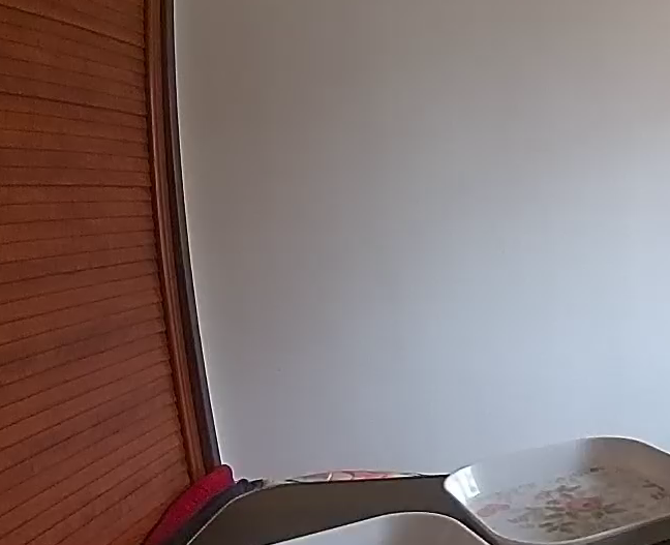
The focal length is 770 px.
[request] Work out which of the spot at pixel (252,268) and the spot at pixel (576,483) is closer to the camera.
a: the spot at pixel (252,268)
b: the spot at pixel (576,483)
[reply] b
[request] What's the distance from my viewpoint to the spot at pixel (393,397)?
a: 221 cm
b: 149 cm
[reply] a
[request] Tell me the distance from the viewpoint to the spot at pixel (194,502).
a: 31 cm
b: 125 cm
c: 62 cm
d: 250 cm
[reply] b
[request] What distance is the spot at pixel (383,21) from the camera at?
a: 454 cm
b: 215 cm
c: 313 cm
d: 148 cm
[reply] b
